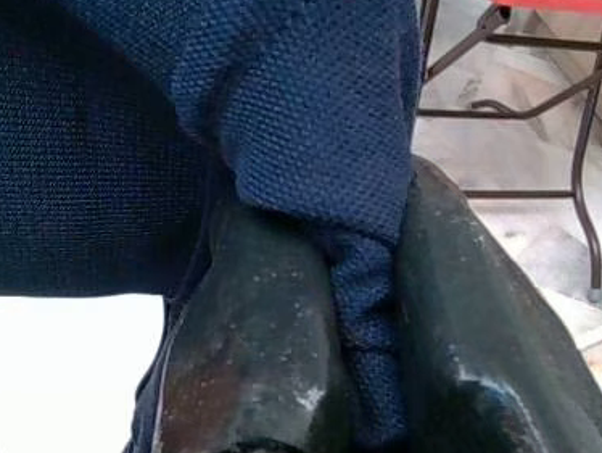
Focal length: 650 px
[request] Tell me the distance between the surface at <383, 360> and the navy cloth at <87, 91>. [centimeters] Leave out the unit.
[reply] 5.8
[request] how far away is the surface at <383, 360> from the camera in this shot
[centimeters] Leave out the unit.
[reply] 6.6
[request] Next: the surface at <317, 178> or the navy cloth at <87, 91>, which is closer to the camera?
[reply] surface at <317, 178>
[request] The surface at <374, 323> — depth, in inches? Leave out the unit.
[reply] 2.6
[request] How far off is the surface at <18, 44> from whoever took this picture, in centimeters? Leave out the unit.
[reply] 9.1
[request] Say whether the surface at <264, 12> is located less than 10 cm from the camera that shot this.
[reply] Yep.
